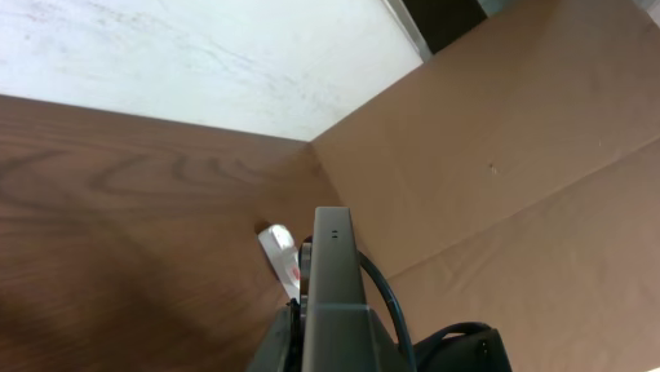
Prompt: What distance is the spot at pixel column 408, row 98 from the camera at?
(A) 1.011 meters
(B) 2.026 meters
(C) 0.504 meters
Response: (A)

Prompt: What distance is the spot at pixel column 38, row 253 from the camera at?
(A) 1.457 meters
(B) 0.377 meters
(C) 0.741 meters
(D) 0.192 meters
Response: (B)

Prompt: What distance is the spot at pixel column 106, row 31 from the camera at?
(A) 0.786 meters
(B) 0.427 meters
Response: (B)

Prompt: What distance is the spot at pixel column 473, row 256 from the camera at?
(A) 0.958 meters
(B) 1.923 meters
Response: (A)

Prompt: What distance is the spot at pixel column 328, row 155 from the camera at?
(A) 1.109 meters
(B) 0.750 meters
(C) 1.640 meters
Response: (A)

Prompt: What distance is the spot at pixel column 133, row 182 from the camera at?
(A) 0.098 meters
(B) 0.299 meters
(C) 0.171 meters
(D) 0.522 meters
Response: (D)

